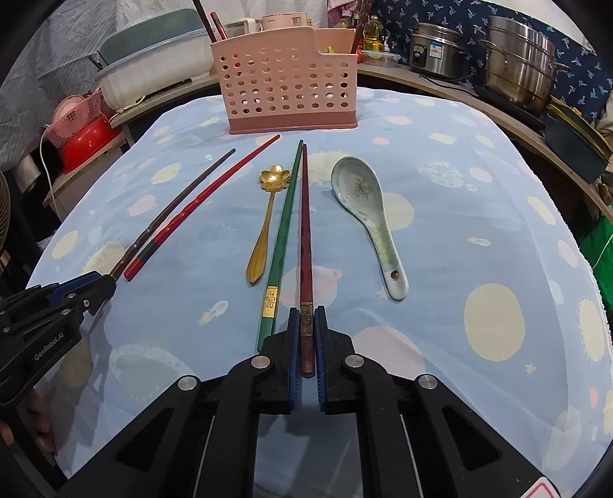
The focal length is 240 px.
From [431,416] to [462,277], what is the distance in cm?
11.5

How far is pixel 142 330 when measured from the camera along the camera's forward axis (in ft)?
0.41

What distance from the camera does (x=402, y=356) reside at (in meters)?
0.11

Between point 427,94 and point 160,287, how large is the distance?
2.556ft

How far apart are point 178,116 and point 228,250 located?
0.45 m

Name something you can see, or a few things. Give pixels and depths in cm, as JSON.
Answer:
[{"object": "pink holder", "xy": [288, 92], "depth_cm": 24.8}, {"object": "maroon chopstick", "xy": [305, 230], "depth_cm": 16.9}]

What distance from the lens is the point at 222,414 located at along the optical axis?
0.159 feet

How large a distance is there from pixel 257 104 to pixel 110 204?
0.24 metres

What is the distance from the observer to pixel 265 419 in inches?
3.67

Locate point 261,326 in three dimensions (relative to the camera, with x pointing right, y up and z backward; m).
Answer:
(-0.025, -0.037, -0.123)

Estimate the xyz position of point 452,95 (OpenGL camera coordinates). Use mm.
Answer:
(398, 447, -449)

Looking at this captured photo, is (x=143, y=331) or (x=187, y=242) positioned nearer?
(x=143, y=331)

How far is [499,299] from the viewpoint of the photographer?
0.12 metres

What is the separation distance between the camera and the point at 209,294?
0.463ft

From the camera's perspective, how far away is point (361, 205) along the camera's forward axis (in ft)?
0.59

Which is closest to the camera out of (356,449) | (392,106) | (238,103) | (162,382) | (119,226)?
(356,449)

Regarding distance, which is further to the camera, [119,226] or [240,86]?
[240,86]

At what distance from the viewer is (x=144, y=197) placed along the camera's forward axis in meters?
0.22
